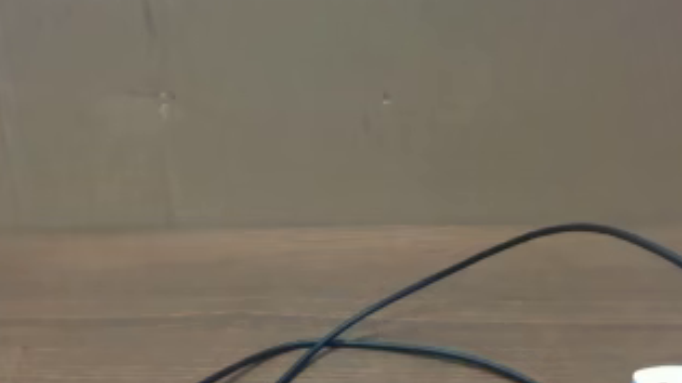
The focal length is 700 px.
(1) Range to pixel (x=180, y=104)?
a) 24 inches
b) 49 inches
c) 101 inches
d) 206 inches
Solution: a) 24 inches
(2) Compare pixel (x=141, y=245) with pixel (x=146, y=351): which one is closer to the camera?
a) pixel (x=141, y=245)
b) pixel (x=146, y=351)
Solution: b) pixel (x=146, y=351)
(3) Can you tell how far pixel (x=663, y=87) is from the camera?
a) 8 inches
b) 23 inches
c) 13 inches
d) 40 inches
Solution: b) 23 inches
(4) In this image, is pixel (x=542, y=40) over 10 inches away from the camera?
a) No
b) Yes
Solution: b) Yes
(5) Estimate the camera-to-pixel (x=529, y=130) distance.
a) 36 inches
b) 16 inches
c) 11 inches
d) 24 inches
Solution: d) 24 inches
